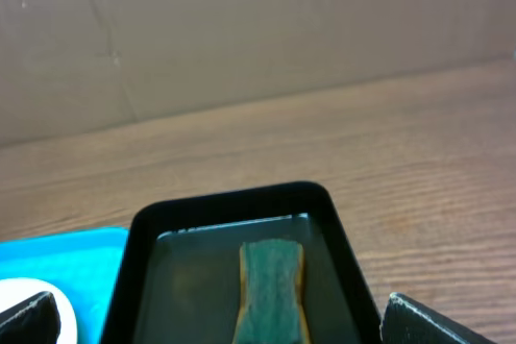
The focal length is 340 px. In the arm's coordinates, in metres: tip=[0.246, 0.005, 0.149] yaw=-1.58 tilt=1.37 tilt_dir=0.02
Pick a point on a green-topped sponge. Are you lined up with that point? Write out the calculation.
Green-topped sponge: pixel (273, 302)
Going straight down, the gripper lands: below the picture
Error right in the picture ≈ 0.017 m
Error up in the picture ≈ 0.089 m
Picture right, in the arm's axes = (cos(yaw), sin(yaw)) = (cos(-1.58), sin(-1.58)) = (-0.009, -1.000)
Picture up, in the arm's axes = (-sin(yaw), cos(yaw)) = (1.000, -0.009)
Move = error right · picture right + error up · picture up = 0.017 · (-0.009, -1.000) + 0.089 · (1.000, -0.009) = (0.089, -0.018) m
Target = tip + move = (0.246, 0.005) + (0.089, -0.018) = (0.335, -0.013) m
Distance to move = √(0.089² + (-0.018)²) = 0.091 m
Lined up (within 0.02 m)? 0.091 ≥ 0.02, so no
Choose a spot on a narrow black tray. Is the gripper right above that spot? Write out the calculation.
Narrow black tray: pixel (191, 272)
Going straight down, the gripper lands: below the picture
Error right in the picture ≈ -0.053 m
Error up in the picture ≈ 0.149 m
Picture right, in the arm's axes = (cos(yaw), sin(yaw)) = (cos(-1.58), sin(-1.58)) = (-0.009, -1.000)
Picture up, in the arm's axes = (-sin(yaw), cos(yaw)) = (1.000, -0.009)
Move = error right · picture right + error up · picture up = -0.053 · (-0.009, -1.000) + 0.149 · (1.000, -0.009) = (0.149, 0.052) m
Target = tip + move = (0.246, 0.005) + (0.149, 0.052) = (0.395, 0.057) m
Distance to move = √(0.149² + 0.052²) = 0.158 m
Lined up (within 0.02 m)? 0.158 ≥ 0.02, so no
